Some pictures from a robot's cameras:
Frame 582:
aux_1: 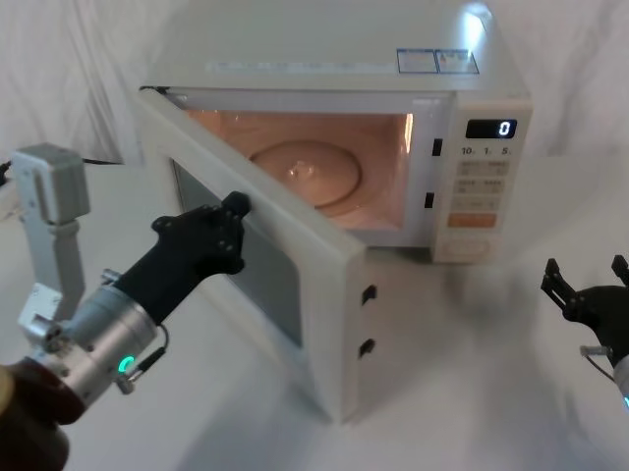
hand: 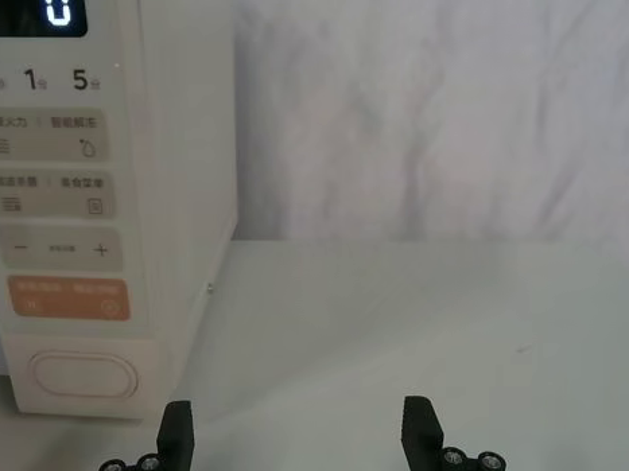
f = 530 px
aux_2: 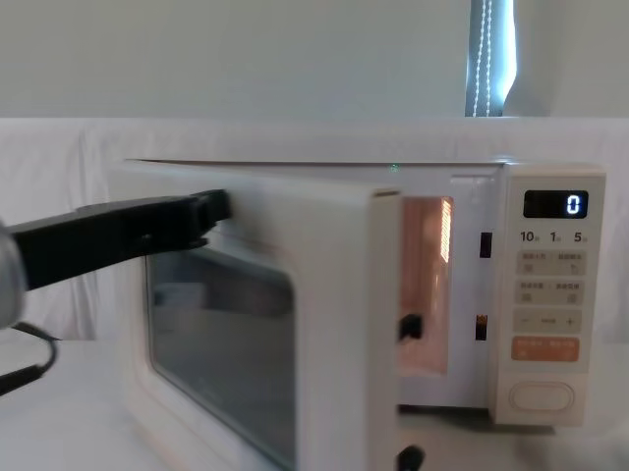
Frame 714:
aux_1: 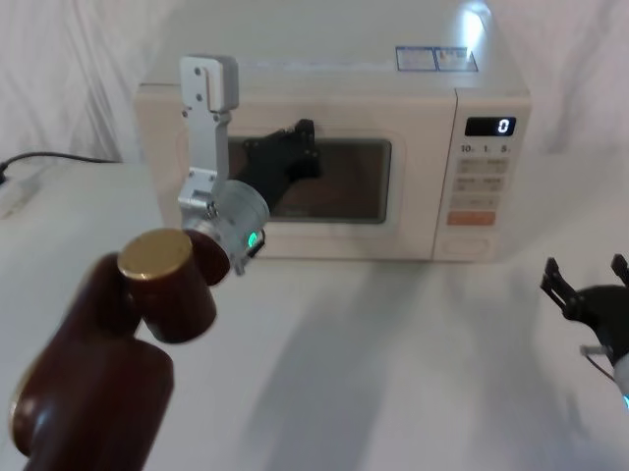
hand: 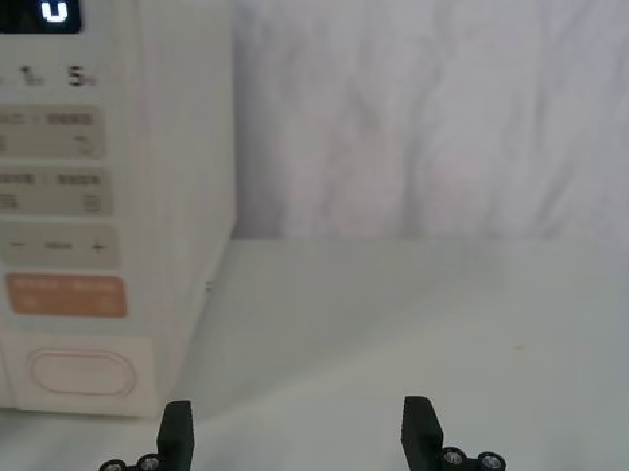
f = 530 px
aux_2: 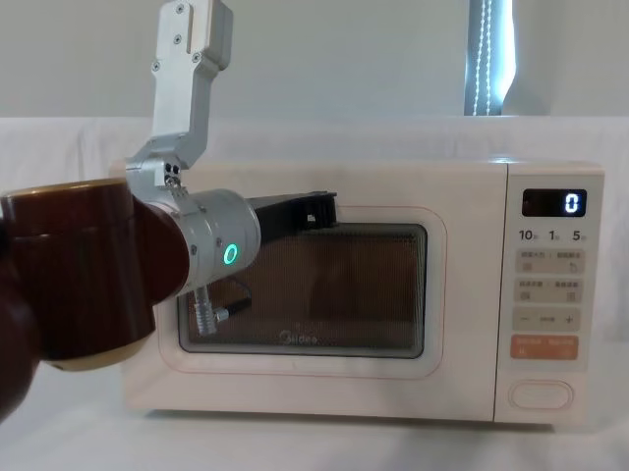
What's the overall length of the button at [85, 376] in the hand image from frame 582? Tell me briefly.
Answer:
It measures roughly 5.7 centimeters.
